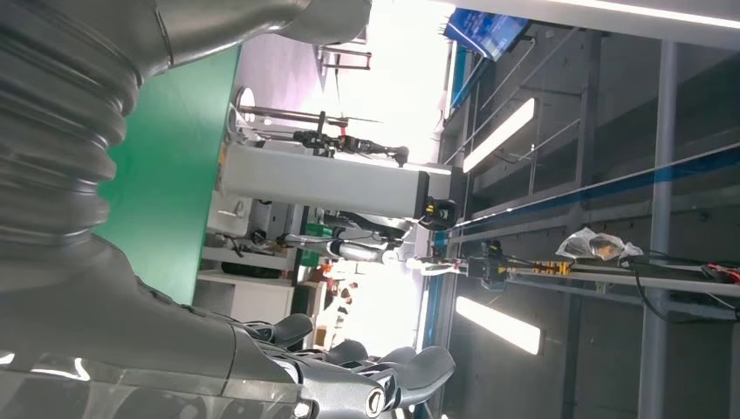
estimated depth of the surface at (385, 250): 178 cm
